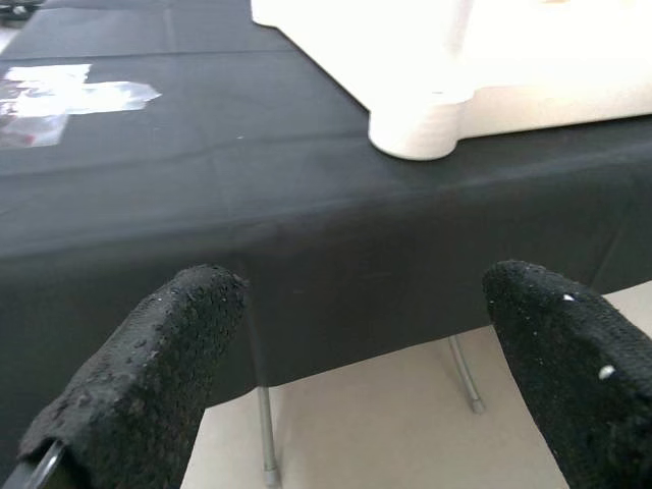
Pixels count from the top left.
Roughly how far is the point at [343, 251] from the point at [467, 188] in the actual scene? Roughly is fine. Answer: approximately 7 centimeters
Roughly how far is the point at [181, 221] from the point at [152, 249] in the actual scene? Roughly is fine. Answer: approximately 2 centimeters
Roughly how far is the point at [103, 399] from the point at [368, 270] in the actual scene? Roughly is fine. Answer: approximately 16 centimeters
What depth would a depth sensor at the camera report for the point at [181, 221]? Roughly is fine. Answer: approximately 18 centimeters
